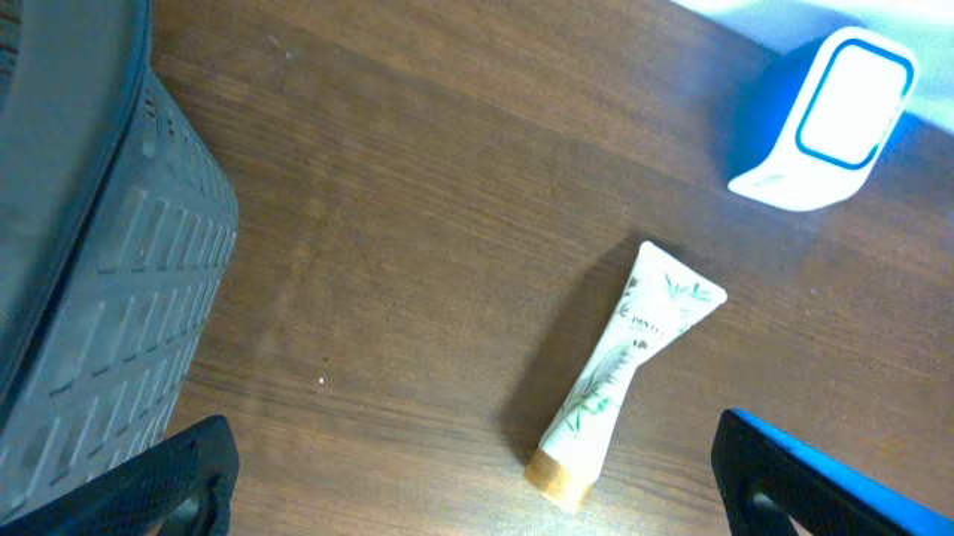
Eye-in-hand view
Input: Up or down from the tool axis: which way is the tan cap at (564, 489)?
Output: down
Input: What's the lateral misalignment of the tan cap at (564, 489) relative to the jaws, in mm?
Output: right 63 mm
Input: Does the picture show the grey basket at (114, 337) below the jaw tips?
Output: no
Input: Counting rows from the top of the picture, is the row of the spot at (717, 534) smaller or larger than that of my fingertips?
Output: larger
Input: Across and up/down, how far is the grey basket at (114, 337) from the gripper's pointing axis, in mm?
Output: left 124 mm, down 21 mm
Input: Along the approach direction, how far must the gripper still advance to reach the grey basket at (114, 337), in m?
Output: ~0.066 m
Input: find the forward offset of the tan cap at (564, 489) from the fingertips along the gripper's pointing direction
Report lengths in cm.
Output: ~17.5 cm
